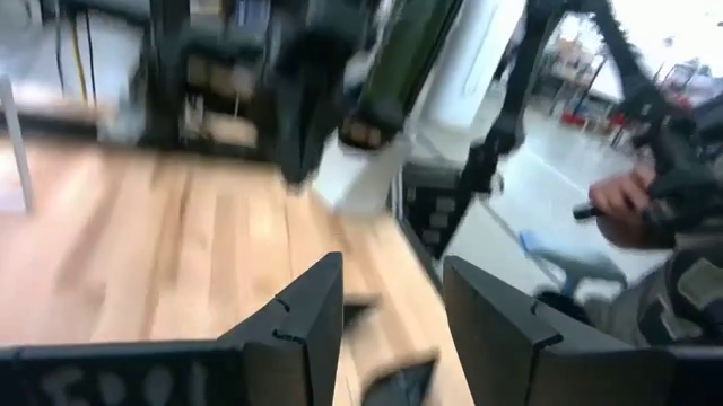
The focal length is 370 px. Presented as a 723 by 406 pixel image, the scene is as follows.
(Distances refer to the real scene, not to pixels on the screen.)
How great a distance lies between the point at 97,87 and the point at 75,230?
840 mm

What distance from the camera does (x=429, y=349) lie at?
1.275 ft

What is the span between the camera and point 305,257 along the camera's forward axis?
1.504 feet

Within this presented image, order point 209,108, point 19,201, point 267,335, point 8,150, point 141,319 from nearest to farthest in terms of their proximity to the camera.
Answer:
1. point 267,335
2. point 209,108
3. point 141,319
4. point 19,201
5. point 8,150

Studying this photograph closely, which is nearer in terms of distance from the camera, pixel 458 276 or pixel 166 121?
pixel 458 276

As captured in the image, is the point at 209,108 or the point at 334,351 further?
the point at 209,108

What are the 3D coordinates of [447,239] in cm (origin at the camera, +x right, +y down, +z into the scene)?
(18.5, 7.4, 81.5)

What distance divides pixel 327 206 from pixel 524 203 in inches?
112.74

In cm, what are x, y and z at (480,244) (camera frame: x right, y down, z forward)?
(72.4, 23.7, 228.5)

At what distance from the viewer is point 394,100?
20.21 inches

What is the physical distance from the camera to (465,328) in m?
0.088

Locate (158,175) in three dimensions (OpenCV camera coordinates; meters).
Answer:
(-0.292, -0.044, 0.516)

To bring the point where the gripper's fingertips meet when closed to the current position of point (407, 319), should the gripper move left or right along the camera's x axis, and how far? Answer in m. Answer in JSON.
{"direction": "right", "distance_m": 0.038}

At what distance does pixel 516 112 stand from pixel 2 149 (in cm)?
80.1

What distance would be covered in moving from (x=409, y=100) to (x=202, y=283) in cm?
36.3

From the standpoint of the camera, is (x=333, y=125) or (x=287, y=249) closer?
(x=333, y=125)

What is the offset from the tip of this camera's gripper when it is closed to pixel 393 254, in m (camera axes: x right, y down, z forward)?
(0.031, 0.049, 0.408)

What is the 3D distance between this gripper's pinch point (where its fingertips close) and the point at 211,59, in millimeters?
230

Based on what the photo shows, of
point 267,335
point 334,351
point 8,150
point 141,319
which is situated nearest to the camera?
point 267,335

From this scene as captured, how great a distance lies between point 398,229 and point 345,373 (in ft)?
0.916

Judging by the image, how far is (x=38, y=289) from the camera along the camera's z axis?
1.049 ft

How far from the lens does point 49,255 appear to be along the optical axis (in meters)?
0.352

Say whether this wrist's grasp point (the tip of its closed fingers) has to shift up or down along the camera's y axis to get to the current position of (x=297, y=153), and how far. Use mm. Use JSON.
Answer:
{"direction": "up", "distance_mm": 57}

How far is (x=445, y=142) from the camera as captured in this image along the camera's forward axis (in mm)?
3710

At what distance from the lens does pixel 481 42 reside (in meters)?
3.706

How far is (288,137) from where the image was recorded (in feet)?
0.882

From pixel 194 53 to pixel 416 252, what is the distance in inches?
15.28
